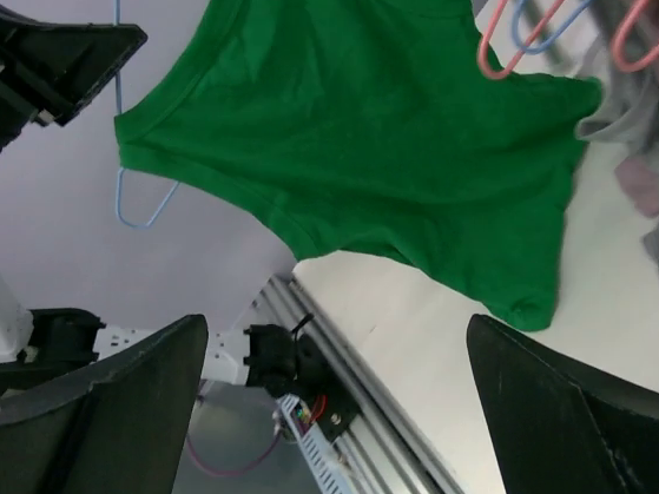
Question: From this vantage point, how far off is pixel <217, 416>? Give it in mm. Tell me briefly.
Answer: Close to 888 millimeters.

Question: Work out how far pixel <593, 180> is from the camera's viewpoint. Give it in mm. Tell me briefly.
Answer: 548 millimeters, roughly.

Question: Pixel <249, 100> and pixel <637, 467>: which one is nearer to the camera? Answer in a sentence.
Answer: That would be pixel <637, 467>.

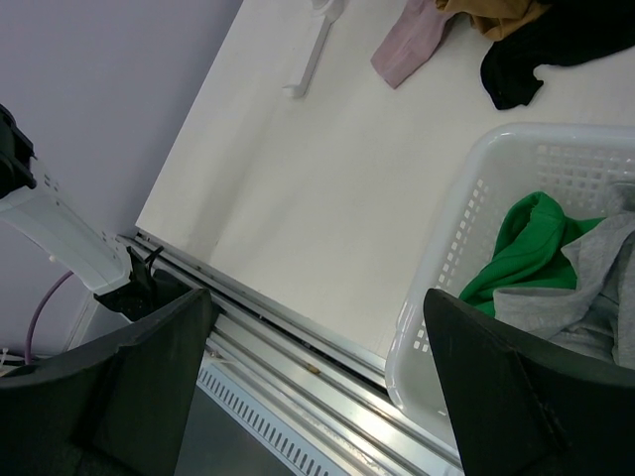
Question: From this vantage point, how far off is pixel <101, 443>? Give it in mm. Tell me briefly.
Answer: Close to 74 millimeters.

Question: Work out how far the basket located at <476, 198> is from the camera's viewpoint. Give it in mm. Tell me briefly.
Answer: 349 millimeters, roughly.

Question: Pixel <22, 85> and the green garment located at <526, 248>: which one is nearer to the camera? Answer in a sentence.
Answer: That would be the green garment located at <526, 248>.

